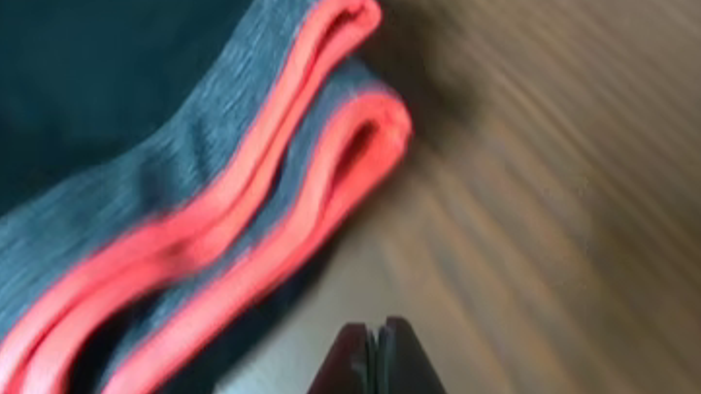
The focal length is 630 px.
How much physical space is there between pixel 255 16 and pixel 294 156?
5.3 centimetres

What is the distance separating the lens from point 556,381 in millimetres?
224

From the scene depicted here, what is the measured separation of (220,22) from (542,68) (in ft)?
0.411

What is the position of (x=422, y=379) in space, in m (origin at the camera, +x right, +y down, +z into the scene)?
(0.008, 0.021, 0.075)

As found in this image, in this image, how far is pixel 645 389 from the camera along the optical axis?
0.222 meters

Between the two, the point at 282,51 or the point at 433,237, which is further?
the point at 433,237

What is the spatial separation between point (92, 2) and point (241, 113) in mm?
100

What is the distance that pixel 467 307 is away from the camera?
23.1cm

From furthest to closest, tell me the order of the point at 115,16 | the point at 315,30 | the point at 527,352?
1. the point at 115,16
2. the point at 527,352
3. the point at 315,30

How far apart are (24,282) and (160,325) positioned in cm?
4.3

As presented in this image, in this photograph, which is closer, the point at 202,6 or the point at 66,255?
the point at 66,255

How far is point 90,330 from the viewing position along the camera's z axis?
0.196 metres

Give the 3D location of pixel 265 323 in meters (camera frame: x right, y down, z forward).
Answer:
(-0.031, 0.045, 0.236)

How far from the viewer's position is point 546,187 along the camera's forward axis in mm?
235

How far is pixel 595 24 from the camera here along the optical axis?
242 mm

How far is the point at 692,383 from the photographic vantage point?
220 millimetres

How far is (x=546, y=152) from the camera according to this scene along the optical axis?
9.31 inches

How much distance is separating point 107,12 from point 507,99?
0.536ft

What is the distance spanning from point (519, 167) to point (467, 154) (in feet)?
0.067

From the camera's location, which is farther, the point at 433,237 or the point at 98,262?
the point at 433,237

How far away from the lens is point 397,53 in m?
0.247

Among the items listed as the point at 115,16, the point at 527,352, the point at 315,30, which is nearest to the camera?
the point at 315,30

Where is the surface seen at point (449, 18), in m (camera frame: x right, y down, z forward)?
(0.040, -0.072, 0.248)
